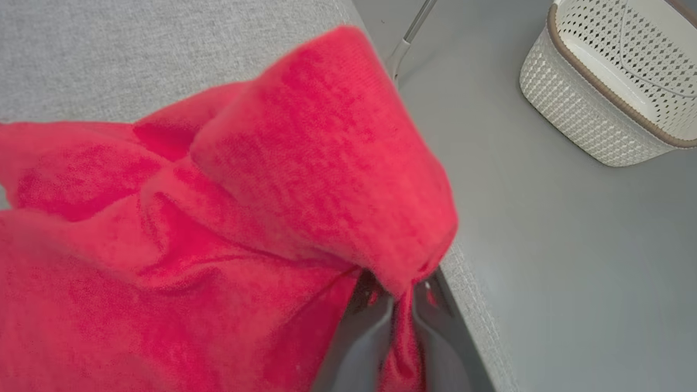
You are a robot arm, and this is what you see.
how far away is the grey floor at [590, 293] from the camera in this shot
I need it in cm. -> approximately 62.6 cm
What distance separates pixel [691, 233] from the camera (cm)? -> approximately 67.8 cm
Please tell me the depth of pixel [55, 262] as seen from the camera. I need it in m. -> approximately 0.163 m
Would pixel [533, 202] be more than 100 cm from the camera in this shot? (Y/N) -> N
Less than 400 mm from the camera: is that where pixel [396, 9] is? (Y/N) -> N
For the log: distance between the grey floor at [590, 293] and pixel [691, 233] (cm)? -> approximately 27.7 cm
